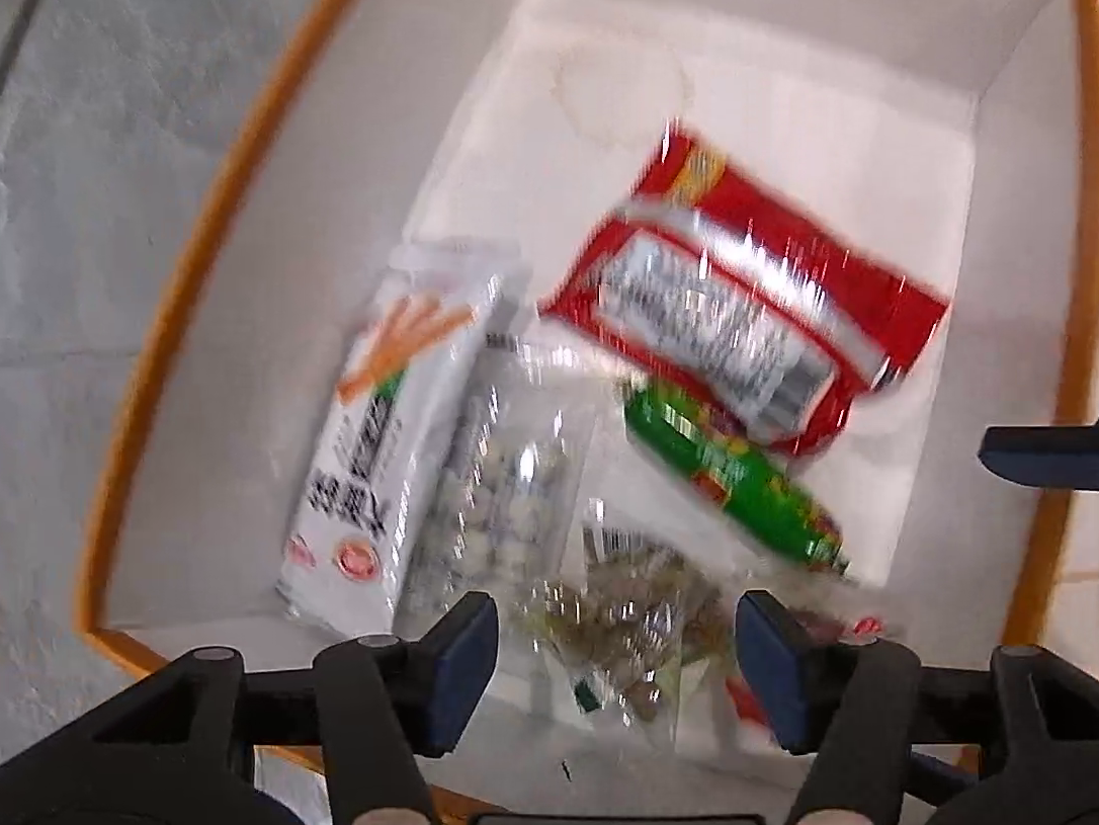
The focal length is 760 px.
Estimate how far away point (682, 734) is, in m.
0.241
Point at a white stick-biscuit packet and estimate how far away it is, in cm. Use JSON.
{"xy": [378, 450], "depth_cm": 24.0}
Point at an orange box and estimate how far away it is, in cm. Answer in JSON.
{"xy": [1072, 179], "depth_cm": 17.2}
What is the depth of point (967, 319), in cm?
24.4
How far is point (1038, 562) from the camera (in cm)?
14.7
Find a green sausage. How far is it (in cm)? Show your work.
Pixel: (730, 478)
Opposite edges: (631, 389), (847, 569)
Span in pixels = sqrt((847 - 631)**2 + (569 - 389)**2) = 281 px
True span ~ 9.5 cm
Distance = focal length * true span / span in pixels = 760 * 9.5 / 281 = 25.7 cm
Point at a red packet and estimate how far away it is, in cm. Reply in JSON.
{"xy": [743, 300], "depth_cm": 24.2}
